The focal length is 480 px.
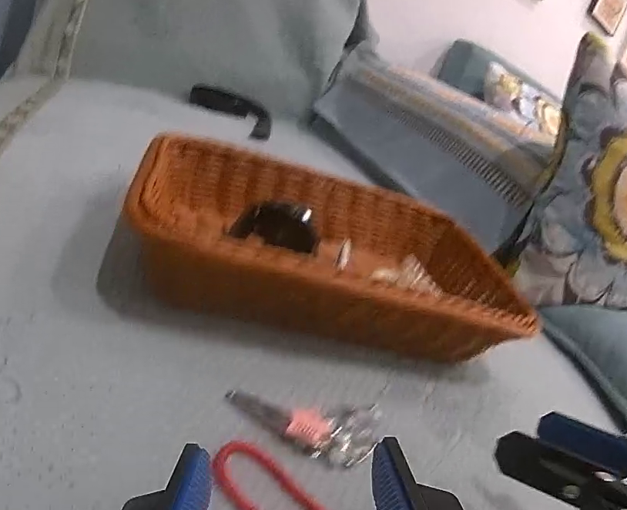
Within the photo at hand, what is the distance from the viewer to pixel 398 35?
54.83 inches

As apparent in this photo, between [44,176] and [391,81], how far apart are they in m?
0.831

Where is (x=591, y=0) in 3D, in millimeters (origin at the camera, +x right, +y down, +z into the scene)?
(1123, -1098, 1495)

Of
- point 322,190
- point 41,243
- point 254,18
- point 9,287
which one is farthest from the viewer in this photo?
point 254,18

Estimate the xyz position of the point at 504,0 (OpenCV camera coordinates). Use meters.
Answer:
(0.670, -0.931, 1.416)

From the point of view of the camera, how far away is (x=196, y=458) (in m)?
0.104

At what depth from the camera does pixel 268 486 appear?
0.189 meters

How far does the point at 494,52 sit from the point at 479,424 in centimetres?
148.4

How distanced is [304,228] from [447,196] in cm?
48.2

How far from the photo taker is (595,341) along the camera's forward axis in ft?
1.633

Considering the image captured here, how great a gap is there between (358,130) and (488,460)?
33.66 inches

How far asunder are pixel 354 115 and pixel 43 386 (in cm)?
96.9

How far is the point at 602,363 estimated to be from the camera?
0.476m

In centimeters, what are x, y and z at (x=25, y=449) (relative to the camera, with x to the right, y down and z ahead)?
(-11.9, 7.5, 15.6)

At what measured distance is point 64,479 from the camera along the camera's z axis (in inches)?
6.02

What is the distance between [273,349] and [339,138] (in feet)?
2.811

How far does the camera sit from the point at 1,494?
134 mm

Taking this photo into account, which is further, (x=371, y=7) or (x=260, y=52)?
(x=371, y=7)

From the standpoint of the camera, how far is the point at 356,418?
249mm

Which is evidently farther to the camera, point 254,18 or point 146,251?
point 254,18

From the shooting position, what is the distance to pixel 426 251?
1.494ft

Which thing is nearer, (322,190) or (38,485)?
(38,485)

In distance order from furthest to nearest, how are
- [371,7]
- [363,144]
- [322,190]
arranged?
1. [371,7]
2. [363,144]
3. [322,190]
